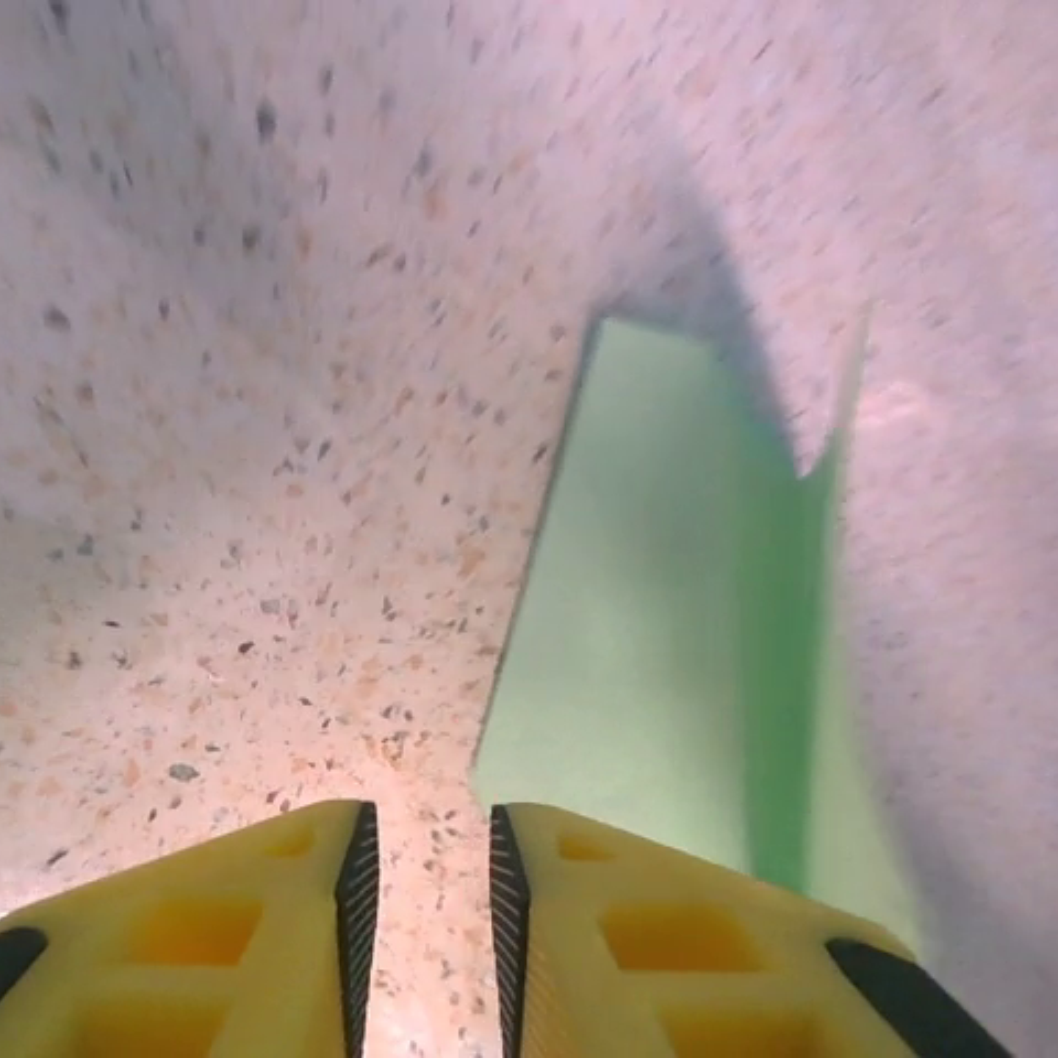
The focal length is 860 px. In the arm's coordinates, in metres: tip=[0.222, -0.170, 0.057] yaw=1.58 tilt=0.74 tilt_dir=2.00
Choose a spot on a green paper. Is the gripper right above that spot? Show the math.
Green paper: pixel (671, 699)
Spot straight below the gripper: (237, 708)
Gap right in the image: about 0.107 m
Gap up in the image: about -0.025 m
Image right, in the arm's axes = (cos(yaw), sin(yaw)) = (cos(1.58), sin(1.58)) = (-0.009, 1.000)
Image up, in the arm's axes = (-sin(yaw), cos(yaw)) = (-1.000, -0.009)
Move = gap right * image right + gap up * image up = 0.107 * (-0.009, 1.000) + (-0.025) * (-1.000, -0.009) = (0.024, 0.107) m
Target = tip + move = (0.222, -0.170) + (0.024, 0.107) = (0.246, -0.063) m
Distance to move = sqrt(0.024^2 + 0.107^2) = 0.110 m
Lined up (within 0.02 m)? 0.110 >= 0.02, so no
